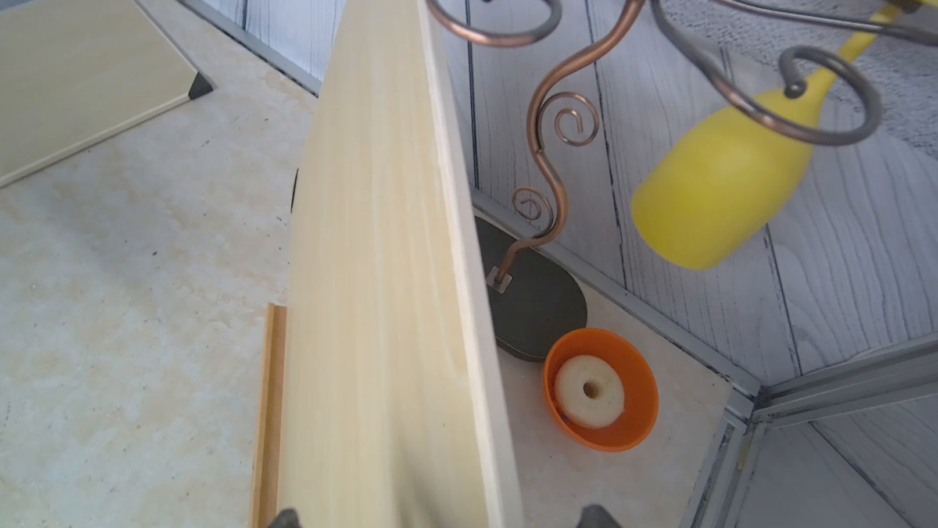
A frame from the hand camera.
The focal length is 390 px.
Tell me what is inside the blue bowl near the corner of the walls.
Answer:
The bowl near the corner is orange, not blue, and it holds a pale donut-like item.
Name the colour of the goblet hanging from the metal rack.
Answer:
Yellow
Along the tool's pointing axis, how far past the tip is the board at [389, 283] in cm? Digits only.
Answer:
7
Across and up/down, how far is the board at [389, 283] from where the TCP is pointing in cm? Digits only. Count left and up as positive.
Answer:
[2, 2]
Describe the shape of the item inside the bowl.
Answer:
A ring, like a donut
